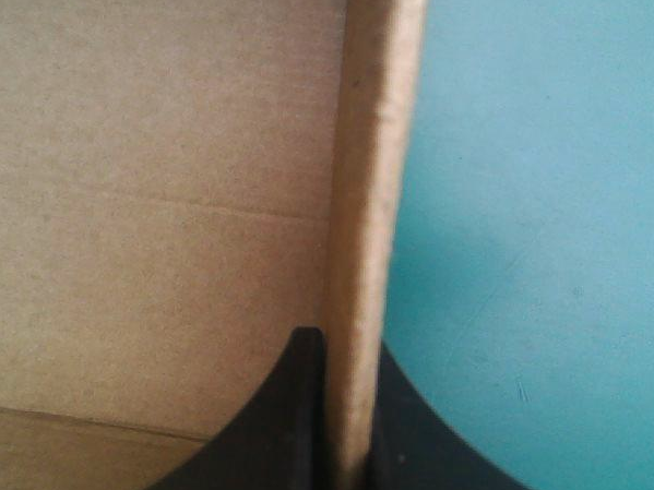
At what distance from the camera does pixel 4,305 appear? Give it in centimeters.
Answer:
~18.7 centimeters.
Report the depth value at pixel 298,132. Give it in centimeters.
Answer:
~17.1 centimeters.
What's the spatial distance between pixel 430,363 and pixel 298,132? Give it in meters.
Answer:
~0.089 meters.
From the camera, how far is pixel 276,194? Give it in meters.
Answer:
~0.176 meters.
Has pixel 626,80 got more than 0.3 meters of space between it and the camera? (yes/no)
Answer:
No.
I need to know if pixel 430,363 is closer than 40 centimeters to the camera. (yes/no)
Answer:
Yes.
